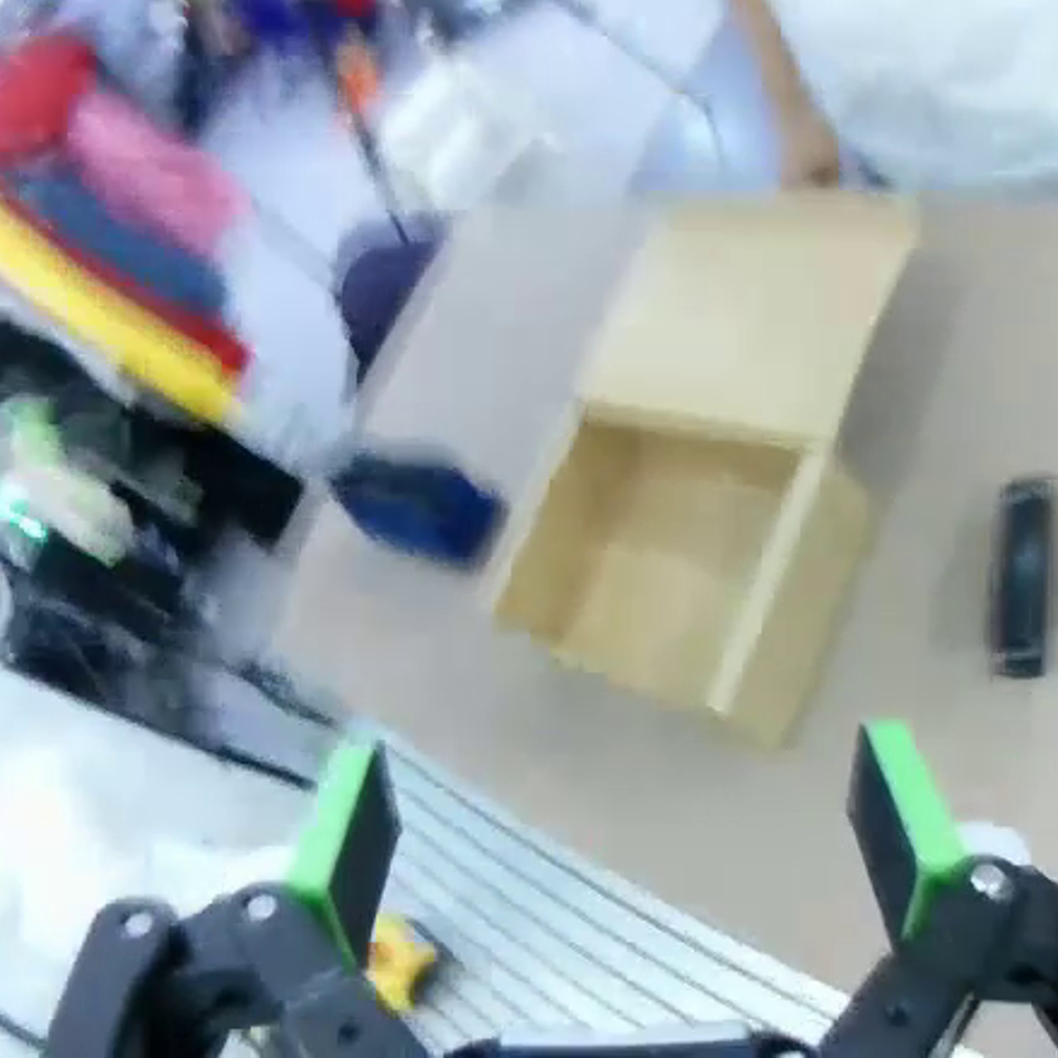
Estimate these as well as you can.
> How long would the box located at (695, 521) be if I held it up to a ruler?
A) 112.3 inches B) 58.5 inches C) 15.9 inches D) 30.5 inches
C)
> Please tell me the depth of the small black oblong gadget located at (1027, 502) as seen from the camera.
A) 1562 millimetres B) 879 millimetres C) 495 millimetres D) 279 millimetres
C)
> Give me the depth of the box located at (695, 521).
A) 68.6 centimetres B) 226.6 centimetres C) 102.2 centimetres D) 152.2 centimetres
A)
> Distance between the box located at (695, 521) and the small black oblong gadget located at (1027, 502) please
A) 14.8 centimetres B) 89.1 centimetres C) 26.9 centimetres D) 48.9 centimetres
C)
